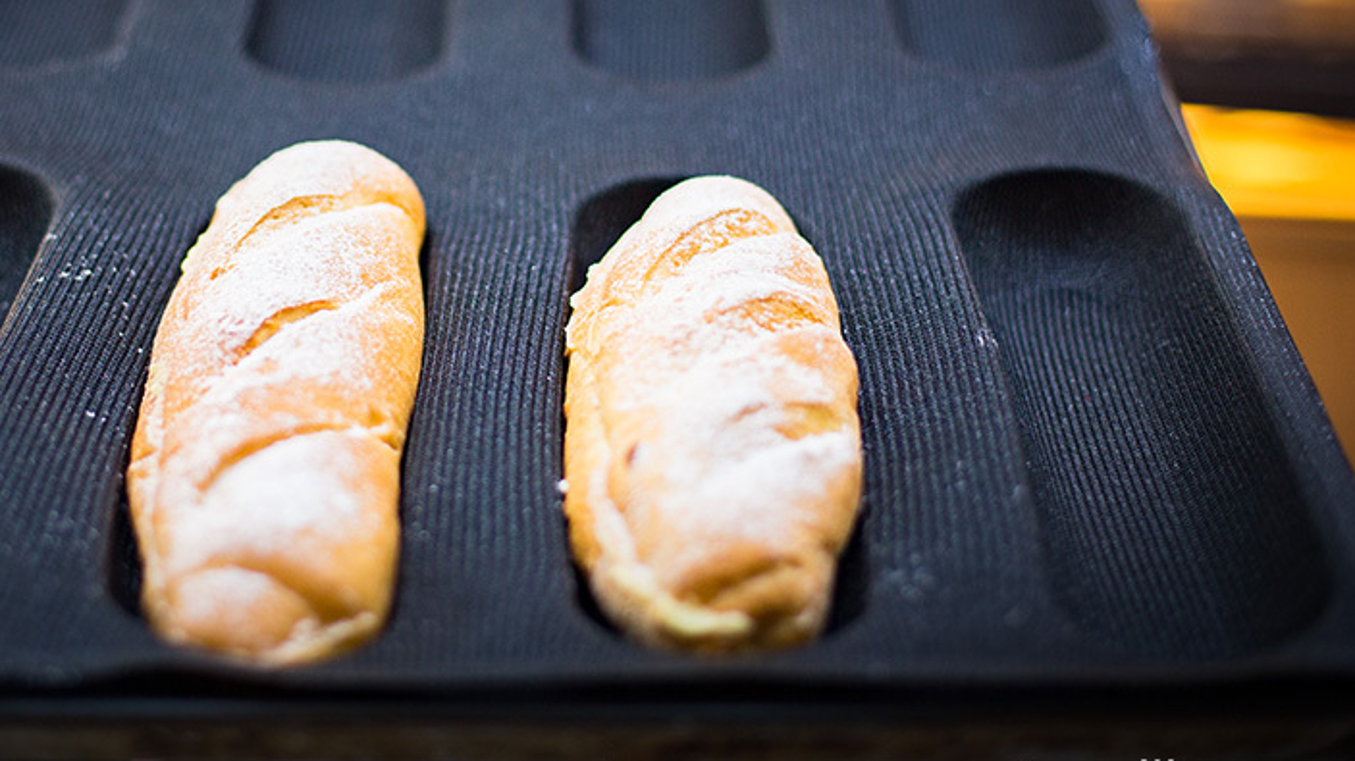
Depth of point (525, 469) from the viewer?
0.390 m
Depth estimate for the baked baguette at pixel (284, 411), please.
0.389 m
What's the range from the camera to point (318, 210)?
0.434 m
Work out how far point (889, 133) is from the camera's viewpoint.
0.463 m
is the camera less than 0.8 m away from point (197, 104)
Write 1 for yes and 0 for no.
1
